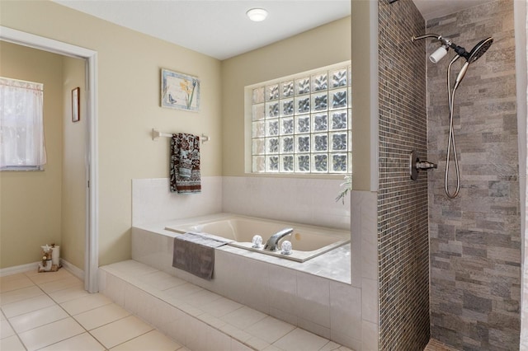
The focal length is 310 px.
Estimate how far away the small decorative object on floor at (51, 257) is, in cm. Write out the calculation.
Edges: (52, 243), (52, 271)
Actual size ≈ 30.6 cm
Size in the image = 271 - 243 = 28 px
Depth = focal length * actual size / size in the image = 310 * 30.6 / 28 = 338.8 cm
